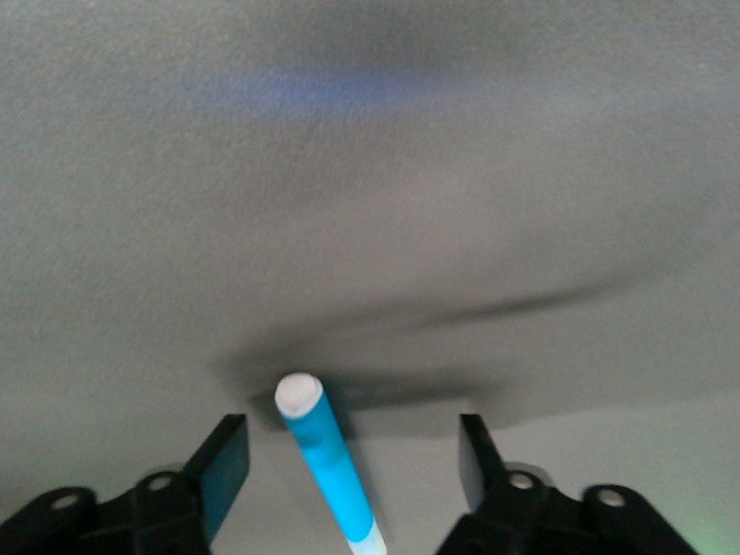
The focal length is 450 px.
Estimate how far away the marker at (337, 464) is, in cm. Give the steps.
True size: about 1.5 cm
Edges: (313, 475), (352, 458)
Size in pixels = sqrt((352 - 313)^2 + (475 - 458)^2) = 43 px
Depth = focal length * true size / size in pixels = 450 * 1.5 / 43 = 15.7 cm
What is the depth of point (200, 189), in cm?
10.6
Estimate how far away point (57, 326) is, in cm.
13.3
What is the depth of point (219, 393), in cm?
15.3
